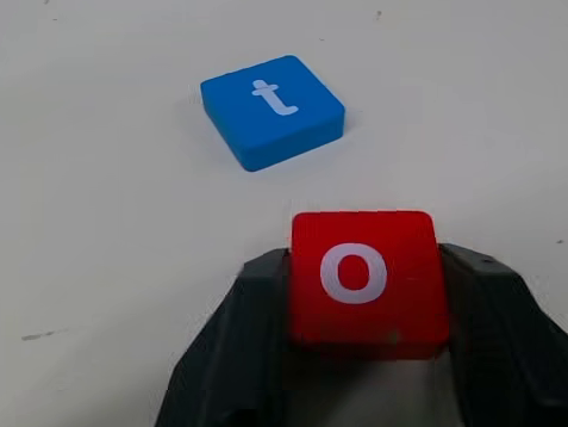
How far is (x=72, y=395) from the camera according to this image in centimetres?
9.6

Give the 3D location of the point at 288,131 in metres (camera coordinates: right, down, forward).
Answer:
(0.001, -0.022, 0.128)

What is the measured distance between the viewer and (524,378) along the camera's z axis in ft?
0.195

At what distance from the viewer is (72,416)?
93 mm

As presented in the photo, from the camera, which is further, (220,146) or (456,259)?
(220,146)

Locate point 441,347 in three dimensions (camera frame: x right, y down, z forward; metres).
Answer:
(0.029, 0.025, 0.085)

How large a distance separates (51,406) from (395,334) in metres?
0.069

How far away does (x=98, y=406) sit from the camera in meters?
0.094

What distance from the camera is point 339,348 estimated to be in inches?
3.38

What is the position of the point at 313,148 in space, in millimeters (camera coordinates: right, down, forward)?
(9, -19, 137)

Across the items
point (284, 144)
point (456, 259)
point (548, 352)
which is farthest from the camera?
point (284, 144)

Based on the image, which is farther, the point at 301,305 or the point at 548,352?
the point at 301,305

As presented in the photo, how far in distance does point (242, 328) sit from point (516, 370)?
38mm

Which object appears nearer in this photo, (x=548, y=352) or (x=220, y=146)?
(x=548, y=352)

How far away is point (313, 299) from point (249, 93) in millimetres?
72

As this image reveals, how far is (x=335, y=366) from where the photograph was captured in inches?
3.80

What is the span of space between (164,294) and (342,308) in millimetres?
44

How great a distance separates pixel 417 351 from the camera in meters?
0.087

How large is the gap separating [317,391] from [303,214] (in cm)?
3.6

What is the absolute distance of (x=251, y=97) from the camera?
0.136 metres

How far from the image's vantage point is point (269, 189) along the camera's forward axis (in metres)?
0.128

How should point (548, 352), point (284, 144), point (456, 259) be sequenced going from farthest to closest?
point (284, 144), point (456, 259), point (548, 352)
